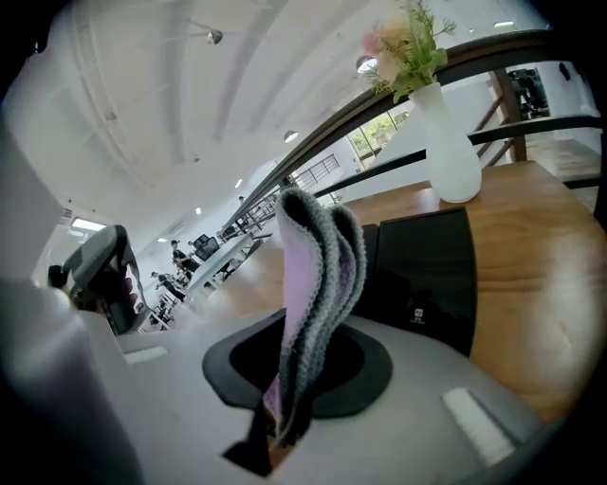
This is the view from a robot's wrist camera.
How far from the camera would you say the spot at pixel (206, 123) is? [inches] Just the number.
115.8
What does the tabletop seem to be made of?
Wood, or a wood-look surface.
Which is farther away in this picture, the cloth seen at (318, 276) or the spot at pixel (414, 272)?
spot at pixel (414, 272)
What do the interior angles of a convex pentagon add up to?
The interior angles of a convex pentagon add up to 540 degrees.
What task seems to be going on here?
A gripper seems to be picking up or moving a folded piece of fabric.
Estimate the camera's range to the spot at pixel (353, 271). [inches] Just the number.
3.0
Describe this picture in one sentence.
A wide-angle gripper view shows a folded grey and purple cloth held upright near a wooden table with a vase of flowers and a flat black object, inside a bright, white-ceilinged room.
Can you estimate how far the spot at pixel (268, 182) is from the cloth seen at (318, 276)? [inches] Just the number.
37.0
